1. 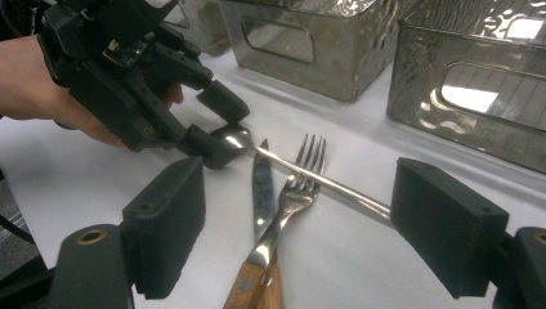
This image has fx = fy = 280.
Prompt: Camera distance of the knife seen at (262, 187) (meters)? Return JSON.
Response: {"result_m": 0.199}

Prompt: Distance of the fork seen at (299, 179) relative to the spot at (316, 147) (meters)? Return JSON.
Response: {"result_m": 0.033}

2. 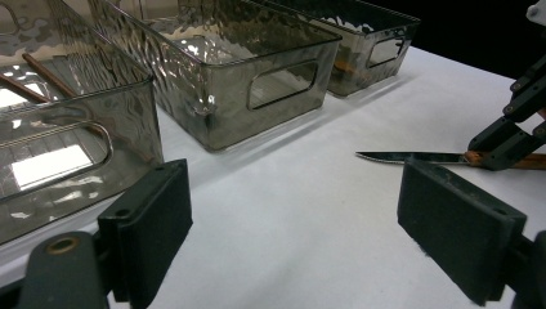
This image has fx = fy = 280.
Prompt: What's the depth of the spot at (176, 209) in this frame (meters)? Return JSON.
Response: {"result_m": 0.086}

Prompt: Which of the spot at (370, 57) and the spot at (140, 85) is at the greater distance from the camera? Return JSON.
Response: {"result": "spot at (370, 57)"}

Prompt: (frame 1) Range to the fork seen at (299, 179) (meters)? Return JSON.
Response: {"result_m": 0.200}

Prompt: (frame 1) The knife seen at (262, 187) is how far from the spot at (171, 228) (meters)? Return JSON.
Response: {"result_m": 0.131}

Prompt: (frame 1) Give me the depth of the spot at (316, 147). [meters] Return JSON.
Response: {"result_m": 0.219}

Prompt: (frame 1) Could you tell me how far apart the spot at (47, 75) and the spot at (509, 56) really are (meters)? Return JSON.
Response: {"result_m": 0.257}

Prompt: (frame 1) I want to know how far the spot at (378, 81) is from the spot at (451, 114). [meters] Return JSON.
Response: {"result_m": 0.089}

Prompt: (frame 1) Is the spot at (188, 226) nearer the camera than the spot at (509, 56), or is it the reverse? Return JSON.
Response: {"result": "spot at (188, 226)"}

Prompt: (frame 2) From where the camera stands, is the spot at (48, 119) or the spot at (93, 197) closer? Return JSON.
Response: {"result": "spot at (48, 119)"}

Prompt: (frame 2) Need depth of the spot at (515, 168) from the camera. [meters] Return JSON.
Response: {"result_m": 0.265}

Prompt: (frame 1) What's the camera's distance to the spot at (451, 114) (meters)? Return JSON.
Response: {"result_m": 0.182}

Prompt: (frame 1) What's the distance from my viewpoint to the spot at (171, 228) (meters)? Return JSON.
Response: {"result_m": 0.069}

